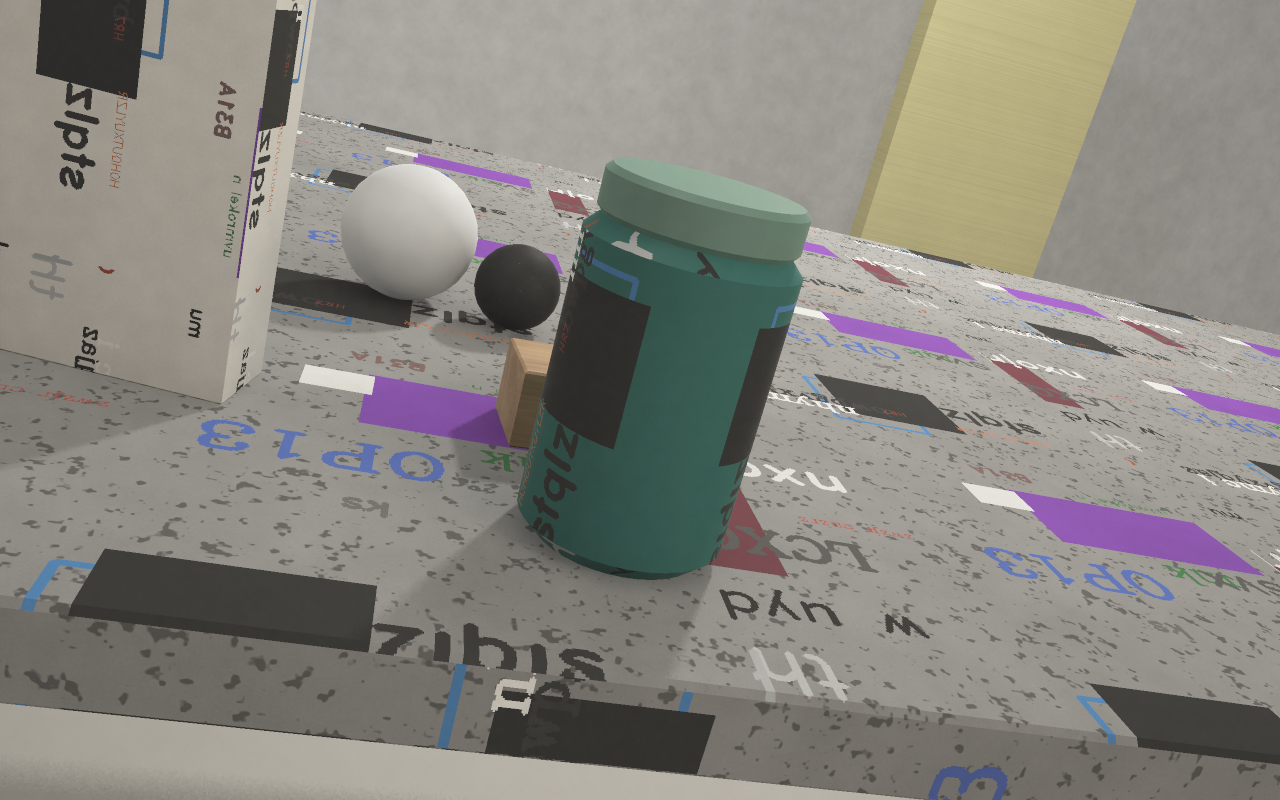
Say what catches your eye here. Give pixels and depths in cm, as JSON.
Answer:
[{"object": "ball", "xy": [409, 232], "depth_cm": 51.8}]

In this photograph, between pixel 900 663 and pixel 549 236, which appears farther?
pixel 549 236

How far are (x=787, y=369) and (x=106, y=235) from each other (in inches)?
14.26

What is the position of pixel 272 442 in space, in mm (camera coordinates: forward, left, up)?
(368, 122, -14)

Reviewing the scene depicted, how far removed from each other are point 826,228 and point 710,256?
11.524ft

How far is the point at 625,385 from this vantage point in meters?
0.316

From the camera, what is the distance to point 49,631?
0.260 m

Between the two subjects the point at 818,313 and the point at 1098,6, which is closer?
the point at 818,313

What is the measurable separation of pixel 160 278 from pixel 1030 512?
1.208ft

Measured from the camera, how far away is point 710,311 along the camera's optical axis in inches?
12.12

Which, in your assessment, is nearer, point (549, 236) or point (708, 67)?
point (549, 236)

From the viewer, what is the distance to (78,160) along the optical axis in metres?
0.360

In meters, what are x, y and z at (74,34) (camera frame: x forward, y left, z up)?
(0.347, 0.177, 0.115)

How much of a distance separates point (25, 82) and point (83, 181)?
0.034 meters

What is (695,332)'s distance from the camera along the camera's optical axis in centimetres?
30.9

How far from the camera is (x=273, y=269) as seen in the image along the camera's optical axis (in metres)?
0.404

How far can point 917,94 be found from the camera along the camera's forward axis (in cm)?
208.9

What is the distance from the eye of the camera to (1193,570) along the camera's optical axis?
0.476m
